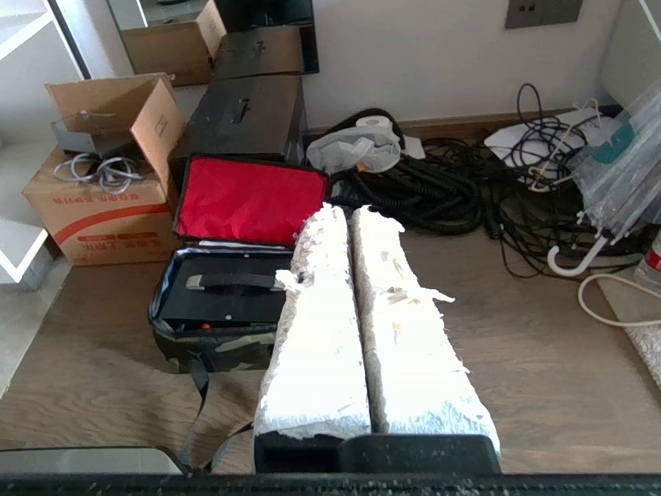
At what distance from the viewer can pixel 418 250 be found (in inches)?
40.86

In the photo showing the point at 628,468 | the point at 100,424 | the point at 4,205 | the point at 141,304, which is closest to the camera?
the point at 628,468

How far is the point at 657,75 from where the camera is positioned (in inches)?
39.88

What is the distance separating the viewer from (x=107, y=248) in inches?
40.54

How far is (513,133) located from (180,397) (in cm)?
103.4

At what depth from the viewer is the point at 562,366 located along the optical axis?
0.810 meters

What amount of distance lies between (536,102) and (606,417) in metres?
0.882

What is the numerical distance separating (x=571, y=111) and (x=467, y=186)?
43.7 centimetres

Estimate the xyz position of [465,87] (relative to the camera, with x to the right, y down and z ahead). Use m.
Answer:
(0.370, -0.445, 1.252)

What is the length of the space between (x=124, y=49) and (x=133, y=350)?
2.566 ft

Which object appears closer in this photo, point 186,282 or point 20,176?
point 186,282

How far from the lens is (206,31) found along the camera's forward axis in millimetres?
1231

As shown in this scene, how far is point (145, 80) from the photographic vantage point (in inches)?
39.67

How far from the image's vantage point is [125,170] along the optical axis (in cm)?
90.7

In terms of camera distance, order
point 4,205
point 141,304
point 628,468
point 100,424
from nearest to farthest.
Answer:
point 628,468 < point 100,424 < point 141,304 < point 4,205

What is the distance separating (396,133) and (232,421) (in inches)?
34.57

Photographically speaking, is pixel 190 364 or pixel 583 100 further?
pixel 583 100

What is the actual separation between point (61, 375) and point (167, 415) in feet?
0.847

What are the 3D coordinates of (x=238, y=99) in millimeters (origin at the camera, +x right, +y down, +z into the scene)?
(-230, -368, 1099)

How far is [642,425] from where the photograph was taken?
0.734 meters

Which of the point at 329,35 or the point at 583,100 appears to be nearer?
the point at 329,35

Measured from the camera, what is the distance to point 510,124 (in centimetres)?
131.1

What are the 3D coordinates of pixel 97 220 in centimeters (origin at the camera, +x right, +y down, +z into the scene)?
(-51.8, -6.0, 96.3)
